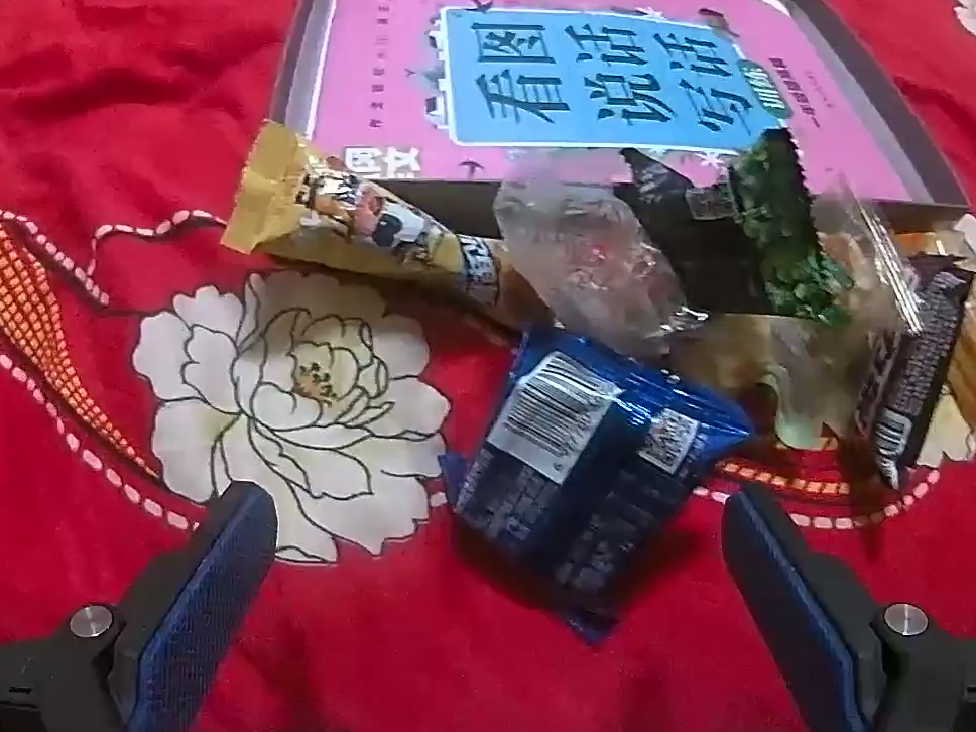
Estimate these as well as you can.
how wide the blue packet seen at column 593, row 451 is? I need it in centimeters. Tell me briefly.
I'd put it at 5.2 centimeters.
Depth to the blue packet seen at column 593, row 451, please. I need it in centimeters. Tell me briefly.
It's about 14.7 centimeters away.
